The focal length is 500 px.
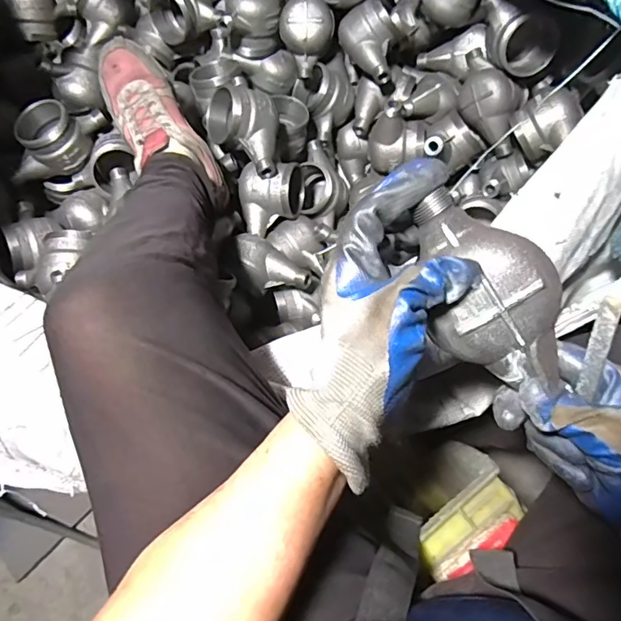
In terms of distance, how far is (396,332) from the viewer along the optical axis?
248 millimetres

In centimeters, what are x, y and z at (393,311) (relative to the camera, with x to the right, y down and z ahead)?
(4.2, 0.1, 24.8)

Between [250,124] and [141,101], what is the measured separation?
5.49 inches

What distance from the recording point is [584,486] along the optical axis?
1.030ft

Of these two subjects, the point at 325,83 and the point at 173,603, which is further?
the point at 325,83

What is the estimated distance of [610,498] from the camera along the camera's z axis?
306 mm

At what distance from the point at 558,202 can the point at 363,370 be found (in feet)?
1.096

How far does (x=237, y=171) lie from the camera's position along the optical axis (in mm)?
706

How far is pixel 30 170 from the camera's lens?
2.279ft

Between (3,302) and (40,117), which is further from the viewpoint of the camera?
(40,117)

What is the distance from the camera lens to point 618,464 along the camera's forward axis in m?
0.285

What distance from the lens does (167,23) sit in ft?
2.618

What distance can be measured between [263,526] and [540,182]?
0.431 metres

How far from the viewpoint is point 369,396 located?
0.256 metres

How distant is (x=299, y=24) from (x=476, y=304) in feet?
2.013

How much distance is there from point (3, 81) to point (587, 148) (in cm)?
81.9

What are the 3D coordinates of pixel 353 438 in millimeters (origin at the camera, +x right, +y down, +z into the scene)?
(23, 68, 262)

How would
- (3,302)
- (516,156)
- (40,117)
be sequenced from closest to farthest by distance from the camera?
(3,302)
(40,117)
(516,156)

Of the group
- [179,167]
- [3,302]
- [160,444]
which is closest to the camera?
[160,444]

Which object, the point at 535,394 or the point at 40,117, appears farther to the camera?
the point at 40,117

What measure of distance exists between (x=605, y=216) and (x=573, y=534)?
290 millimetres

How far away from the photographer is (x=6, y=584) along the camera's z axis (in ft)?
2.895

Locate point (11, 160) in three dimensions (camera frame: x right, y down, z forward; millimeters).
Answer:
(-431, -216, 714)
